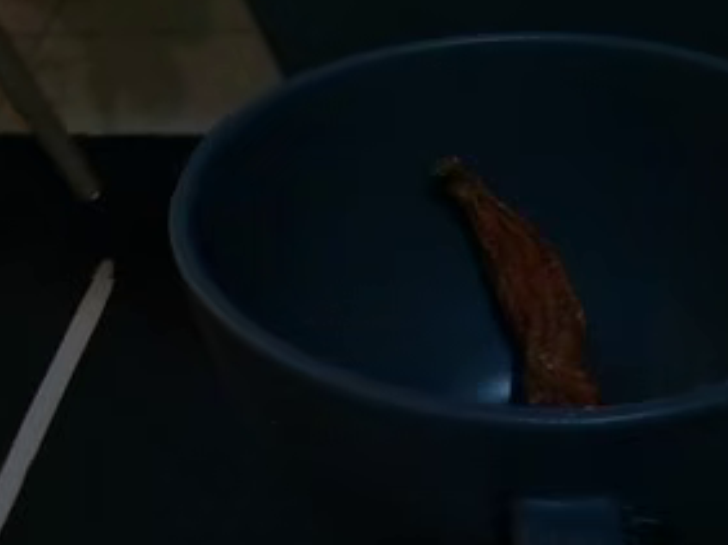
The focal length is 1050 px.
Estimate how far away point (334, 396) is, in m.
0.103
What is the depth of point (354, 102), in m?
0.160
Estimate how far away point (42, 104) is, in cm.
106.3
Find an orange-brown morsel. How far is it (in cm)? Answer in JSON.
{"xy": [515, 290], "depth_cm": 17.1}
